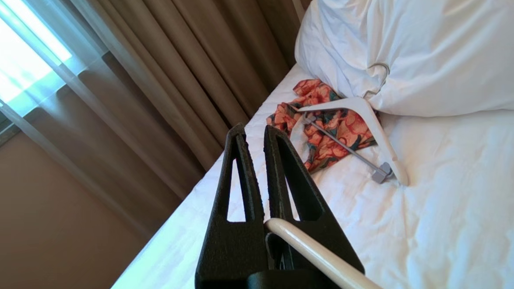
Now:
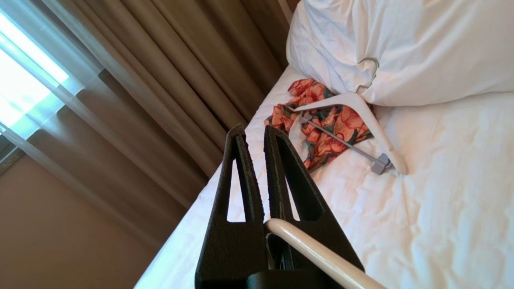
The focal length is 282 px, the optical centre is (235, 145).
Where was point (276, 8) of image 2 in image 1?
[289, 4]
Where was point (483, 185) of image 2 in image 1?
[486, 205]
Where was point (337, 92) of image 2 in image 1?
[344, 96]
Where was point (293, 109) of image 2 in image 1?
[297, 109]
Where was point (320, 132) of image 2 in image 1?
[322, 135]
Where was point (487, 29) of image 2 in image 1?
[506, 44]
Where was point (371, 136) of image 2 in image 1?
[374, 143]
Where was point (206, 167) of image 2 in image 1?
[204, 159]
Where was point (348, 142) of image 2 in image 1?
[350, 147]
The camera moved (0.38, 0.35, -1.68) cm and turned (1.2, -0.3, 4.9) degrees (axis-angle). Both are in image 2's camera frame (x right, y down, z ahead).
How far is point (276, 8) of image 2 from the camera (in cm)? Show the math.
In image 1: (289, 4)
Lens distortion: small
With the camera's turn undone = (289, 4) rotated by (-1.2, 0.3, -4.9) degrees = (278, 7)
Parallax in x = 278 - 276 = 2 px, too small to triangulate
Depth ≈ 185.4 cm
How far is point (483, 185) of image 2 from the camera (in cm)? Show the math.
In image 1: (486, 205)
Lens distortion: too large to triangulate
Depth ≈ 50.5 cm
